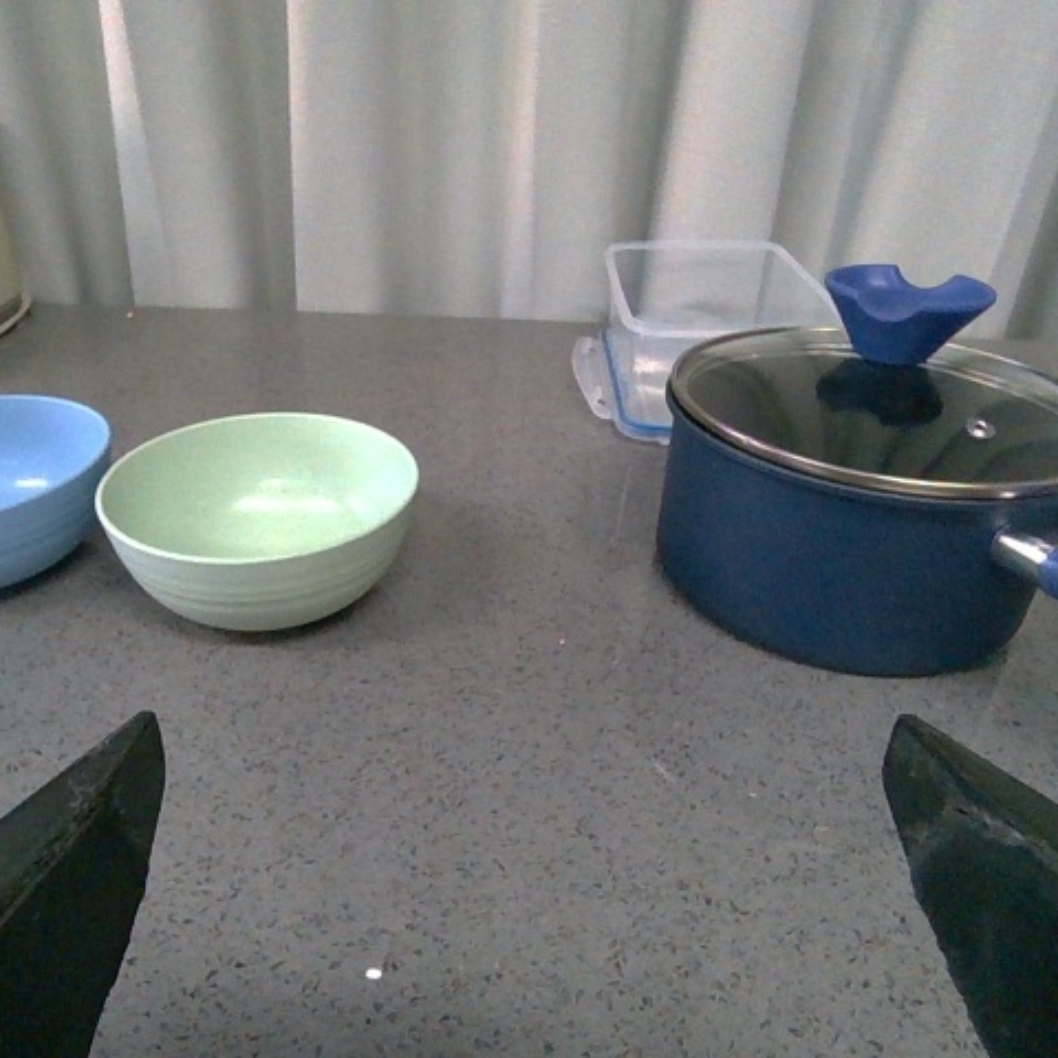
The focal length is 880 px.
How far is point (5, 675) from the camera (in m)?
0.348
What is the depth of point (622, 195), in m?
0.704
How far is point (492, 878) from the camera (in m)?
0.267
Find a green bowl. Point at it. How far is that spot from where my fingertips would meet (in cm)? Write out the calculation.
Where the fingertips would meet: pixel (504, 736), depth ≈ 10.0 cm
Green bowl: pixel (254, 523), depth ≈ 42.9 cm
Ahead = object depth - fingertip depth = 42.9 - 10.0 = 32.9 cm
Right of the fingertips ≈ -9.6 cm
Down from the fingertips ≈ -3.0 cm
Straight-line distance = √(ahead² + right² + down²) = √(32.9² + (-9.6)² + (-3.0)²) = 34.4 cm
